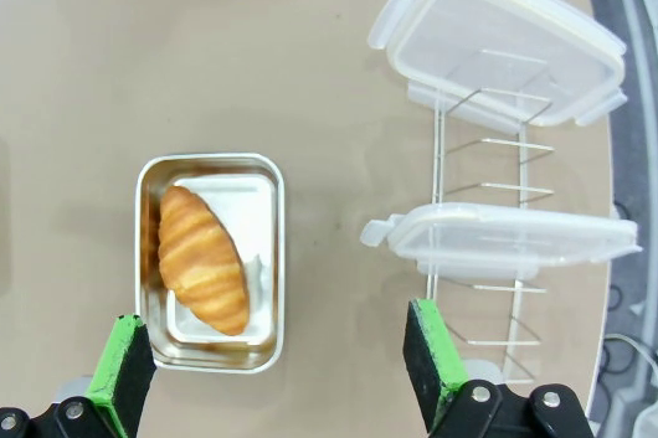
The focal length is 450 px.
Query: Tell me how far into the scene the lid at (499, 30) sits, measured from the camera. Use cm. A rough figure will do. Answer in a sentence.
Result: The lid at (499, 30) sits 28 centimetres from the camera.
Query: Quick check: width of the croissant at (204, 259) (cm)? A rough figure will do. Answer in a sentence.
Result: The croissant at (204, 259) measures 7 centimetres across.
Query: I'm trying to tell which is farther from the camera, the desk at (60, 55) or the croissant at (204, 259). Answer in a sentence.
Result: Measured from the camera, the farther of the desk at (60, 55) and the croissant at (204, 259) is the desk.
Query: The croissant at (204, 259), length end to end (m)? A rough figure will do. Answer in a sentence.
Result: The estimate for the length of the croissant at (204, 259) is 0.13 metres.
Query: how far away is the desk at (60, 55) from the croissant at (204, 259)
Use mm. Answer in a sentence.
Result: The distance of the croissant at (204, 259) from the desk at (60, 55) is about 289 millimetres.
